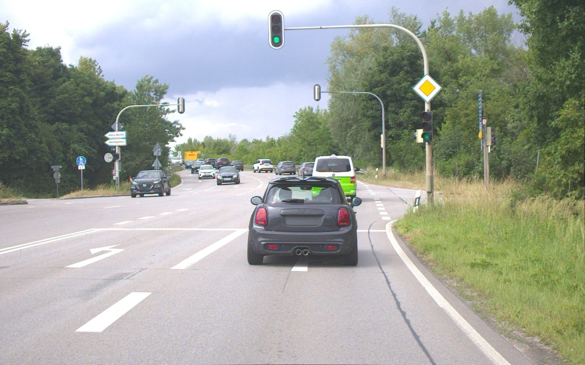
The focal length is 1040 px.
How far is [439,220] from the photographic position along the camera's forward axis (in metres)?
25.9

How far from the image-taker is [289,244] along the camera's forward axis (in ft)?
50.8

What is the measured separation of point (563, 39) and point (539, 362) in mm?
22671

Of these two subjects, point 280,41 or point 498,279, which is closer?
point 498,279

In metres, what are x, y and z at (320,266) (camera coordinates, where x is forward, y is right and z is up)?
(16.45, 0.47, -1.37)

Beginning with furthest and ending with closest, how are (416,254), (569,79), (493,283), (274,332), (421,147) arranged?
(421,147) > (569,79) > (416,254) > (493,283) > (274,332)

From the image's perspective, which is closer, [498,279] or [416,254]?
[498,279]

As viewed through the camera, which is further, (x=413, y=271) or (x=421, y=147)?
(x=421, y=147)

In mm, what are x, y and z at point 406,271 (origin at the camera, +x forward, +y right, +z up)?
(15752, 1754, -1388)

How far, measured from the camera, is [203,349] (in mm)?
8820

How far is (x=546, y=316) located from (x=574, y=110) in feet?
51.7

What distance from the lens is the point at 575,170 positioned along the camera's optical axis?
2612 cm

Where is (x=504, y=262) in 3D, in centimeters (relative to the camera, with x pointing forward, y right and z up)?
(1569, 321, -125)

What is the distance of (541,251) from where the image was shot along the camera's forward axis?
1608 cm

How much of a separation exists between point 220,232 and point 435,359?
1650cm

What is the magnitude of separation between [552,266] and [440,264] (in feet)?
7.91

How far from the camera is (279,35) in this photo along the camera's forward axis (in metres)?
29.4

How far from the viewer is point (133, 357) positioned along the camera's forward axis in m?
8.36

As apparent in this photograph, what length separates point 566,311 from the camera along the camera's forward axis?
34.1 ft

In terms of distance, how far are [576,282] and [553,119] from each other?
16681mm

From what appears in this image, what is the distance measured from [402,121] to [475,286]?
214ft

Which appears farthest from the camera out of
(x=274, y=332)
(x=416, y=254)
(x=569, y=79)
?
(x=569, y=79)

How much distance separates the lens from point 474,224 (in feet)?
77.8
